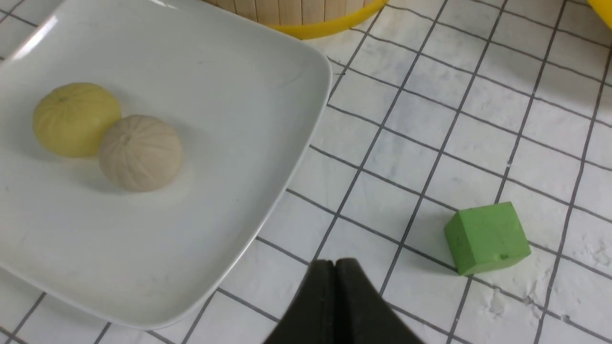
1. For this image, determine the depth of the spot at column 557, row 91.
349 millimeters.
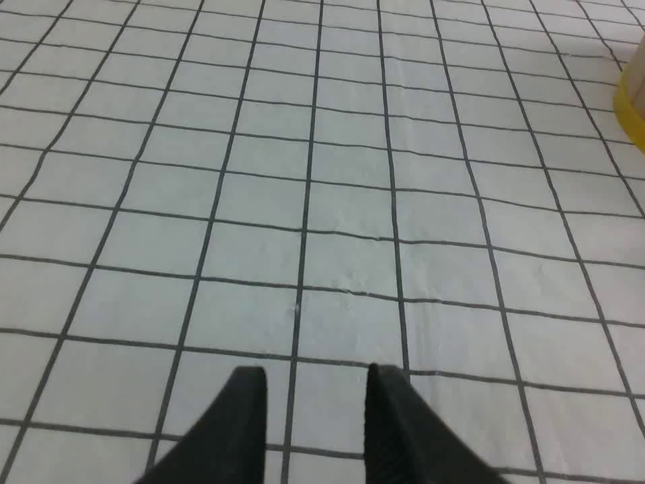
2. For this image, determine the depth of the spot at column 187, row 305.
263 millimeters.
